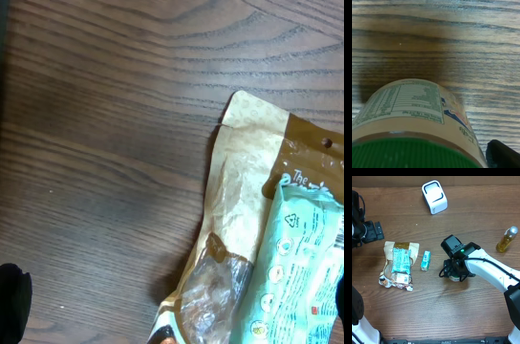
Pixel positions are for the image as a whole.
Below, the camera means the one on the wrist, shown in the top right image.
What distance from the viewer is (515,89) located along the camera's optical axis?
119 mm

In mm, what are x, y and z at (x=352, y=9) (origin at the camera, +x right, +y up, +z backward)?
(-46, 41, -97)

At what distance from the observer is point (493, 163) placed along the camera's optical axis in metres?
0.092

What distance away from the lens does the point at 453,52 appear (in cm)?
10.9

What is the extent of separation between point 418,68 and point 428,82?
1.1 centimetres

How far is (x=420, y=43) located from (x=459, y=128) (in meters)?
0.054

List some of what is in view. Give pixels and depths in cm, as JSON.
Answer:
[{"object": "green-lidded jar", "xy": [402, 104], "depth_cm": 7.9}]

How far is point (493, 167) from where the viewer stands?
9.1 cm

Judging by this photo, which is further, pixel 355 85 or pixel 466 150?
pixel 355 85

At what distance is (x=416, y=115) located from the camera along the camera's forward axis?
7.2cm

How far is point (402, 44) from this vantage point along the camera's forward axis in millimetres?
105

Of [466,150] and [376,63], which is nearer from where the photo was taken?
[466,150]

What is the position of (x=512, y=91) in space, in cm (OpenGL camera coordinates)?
(4.7, -0.4, -11.9)

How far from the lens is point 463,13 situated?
10.2cm

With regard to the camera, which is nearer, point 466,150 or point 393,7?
point 466,150

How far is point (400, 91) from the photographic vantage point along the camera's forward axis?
0.306 ft

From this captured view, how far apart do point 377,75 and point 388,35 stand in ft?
0.081

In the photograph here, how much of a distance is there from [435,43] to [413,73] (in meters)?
0.022
